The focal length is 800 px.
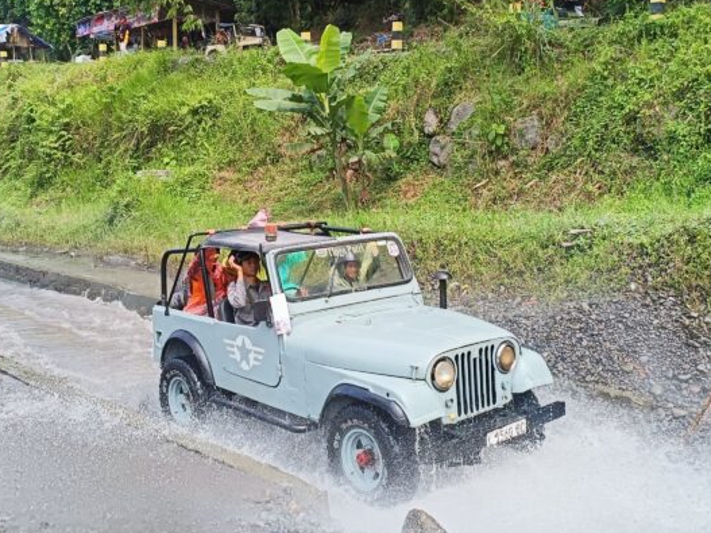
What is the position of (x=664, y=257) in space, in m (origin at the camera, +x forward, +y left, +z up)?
(8.65, -3.32, 0.12)

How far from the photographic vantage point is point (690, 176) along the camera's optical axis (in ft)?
35.4

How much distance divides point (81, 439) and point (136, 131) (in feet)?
51.8

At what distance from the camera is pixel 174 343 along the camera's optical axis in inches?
296

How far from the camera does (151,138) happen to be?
2168 centimetres

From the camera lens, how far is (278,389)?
6.24m

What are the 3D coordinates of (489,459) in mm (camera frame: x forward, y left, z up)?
(5591, -908, -1297)

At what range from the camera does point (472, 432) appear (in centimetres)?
535

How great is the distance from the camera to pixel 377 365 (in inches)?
213

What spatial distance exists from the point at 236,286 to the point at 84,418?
99.9 inches

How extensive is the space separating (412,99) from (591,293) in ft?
24.7

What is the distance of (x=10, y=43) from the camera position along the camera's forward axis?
1548 inches

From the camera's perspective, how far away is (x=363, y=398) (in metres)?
5.39

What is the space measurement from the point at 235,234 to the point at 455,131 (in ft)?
26.9

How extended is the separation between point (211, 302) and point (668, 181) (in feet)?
23.0

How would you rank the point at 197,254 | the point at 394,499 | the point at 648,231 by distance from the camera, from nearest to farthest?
1. the point at 394,499
2. the point at 197,254
3. the point at 648,231

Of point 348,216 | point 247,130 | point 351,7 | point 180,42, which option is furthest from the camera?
point 180,42

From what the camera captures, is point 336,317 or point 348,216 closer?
point 336,317

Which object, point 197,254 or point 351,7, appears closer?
point 197,254

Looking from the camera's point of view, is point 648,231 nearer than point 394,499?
No

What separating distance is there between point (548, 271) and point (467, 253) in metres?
1.40

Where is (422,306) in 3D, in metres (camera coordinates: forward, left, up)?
(6.62, -0.55, -0.32)

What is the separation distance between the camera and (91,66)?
27419mm
